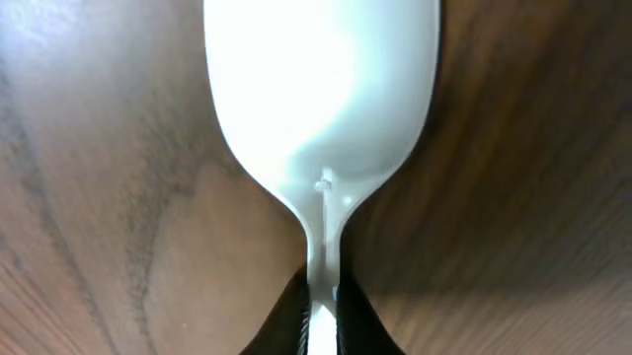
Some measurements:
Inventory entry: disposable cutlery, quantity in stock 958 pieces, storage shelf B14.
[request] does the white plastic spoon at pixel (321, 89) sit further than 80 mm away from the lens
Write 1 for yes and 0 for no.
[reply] 0
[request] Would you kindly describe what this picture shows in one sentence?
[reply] The picture is a close-up of a white spoon over a brown wood-grain surface, with the dark tips of a gripper on either side of its handle at the bottom edge.
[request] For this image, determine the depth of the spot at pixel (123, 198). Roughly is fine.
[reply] 72 mm.
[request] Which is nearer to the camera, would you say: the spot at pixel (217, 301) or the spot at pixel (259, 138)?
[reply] The spot at pixel (259, 138).
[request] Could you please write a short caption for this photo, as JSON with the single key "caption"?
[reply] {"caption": "A white spoon above a brown wood-grain surface, with dark gripper tips at its handle"}
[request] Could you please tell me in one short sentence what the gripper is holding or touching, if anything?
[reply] The gripper appears to be holding a white spoon by its handle.
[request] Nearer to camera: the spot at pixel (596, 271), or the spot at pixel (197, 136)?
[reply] The spot at pixel (197, 136).
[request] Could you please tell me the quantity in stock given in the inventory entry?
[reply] 958 pieces
